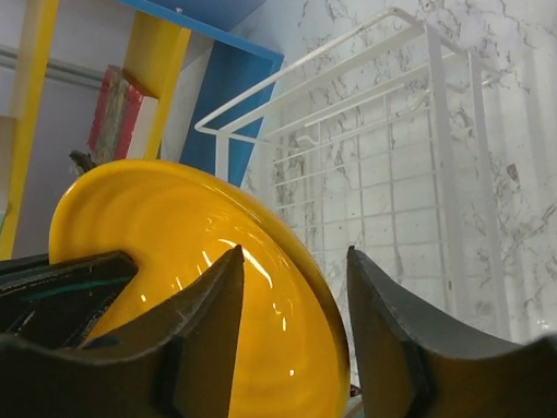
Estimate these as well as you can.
Q1. Determine the distance from the surface at (11, 223) to the surface at (404, 145).
A1. around 0.432 metres

Q2. Determine the distance from the surface at (477, 317) to the surface at (493, 30).
A2. around 0.230 metres

Q3. Determine the distance from the surface at (180, 131) to the surface at (82, 163).
A3. around 0.187 metres

Q4. What's the depth to the surface at (11, 223)?
A4. around 0.487 metres

Q5. What distance is the surface at (82, 163) from the camera at?
A5. around 0.658 metres

Q6. Which is the closer of the two, the surface at (404, 145) or the surface at (180, 131)?
A6. the surface at (404, 145)

